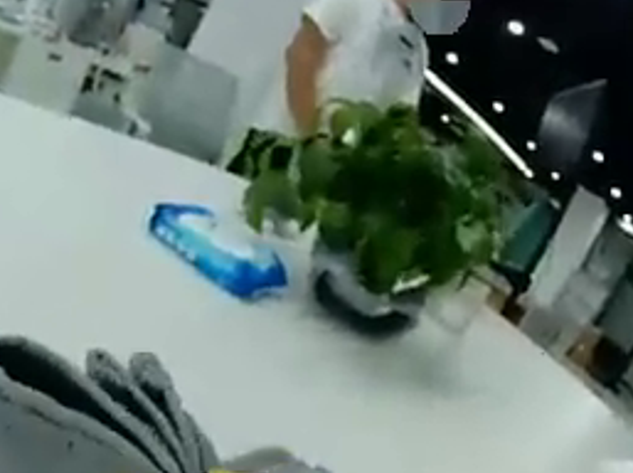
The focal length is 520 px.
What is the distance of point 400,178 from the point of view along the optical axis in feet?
2.152

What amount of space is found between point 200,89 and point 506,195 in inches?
77.15

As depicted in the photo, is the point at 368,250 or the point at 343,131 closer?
the point at 368,250

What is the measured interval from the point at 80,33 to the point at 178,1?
317.0 cm

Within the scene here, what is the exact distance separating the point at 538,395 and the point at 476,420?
46.5 centimetres

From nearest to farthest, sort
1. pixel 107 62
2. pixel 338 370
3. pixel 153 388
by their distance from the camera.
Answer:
pixel 153 388 < pixel 338 370 < pixel 107 62

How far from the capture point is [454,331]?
0.758 metres

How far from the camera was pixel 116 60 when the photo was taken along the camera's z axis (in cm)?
286.2

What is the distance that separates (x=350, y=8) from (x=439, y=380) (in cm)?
130.4

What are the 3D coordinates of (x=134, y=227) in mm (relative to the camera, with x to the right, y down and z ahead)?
(-220, -11, 609)

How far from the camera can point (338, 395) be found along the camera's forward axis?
20.08 inches

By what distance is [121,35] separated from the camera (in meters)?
3.293

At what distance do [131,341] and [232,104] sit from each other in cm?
224.2

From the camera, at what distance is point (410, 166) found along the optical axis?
25.72 inches

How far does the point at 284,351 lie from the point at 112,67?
2.769m

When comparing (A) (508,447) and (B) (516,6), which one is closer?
(A) (508,447)

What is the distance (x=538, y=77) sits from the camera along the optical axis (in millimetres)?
5757

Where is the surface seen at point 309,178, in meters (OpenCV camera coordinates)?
(-0.009, -0.075, 0.681)

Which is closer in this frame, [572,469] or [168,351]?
[168,351]

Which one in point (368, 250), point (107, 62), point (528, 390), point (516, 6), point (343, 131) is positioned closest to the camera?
point (368, 250)

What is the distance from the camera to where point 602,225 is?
5963 millimetres

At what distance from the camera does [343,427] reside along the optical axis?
0.455 m

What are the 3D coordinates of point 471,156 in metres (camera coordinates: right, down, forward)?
(0.217, -0.107, 0.692)
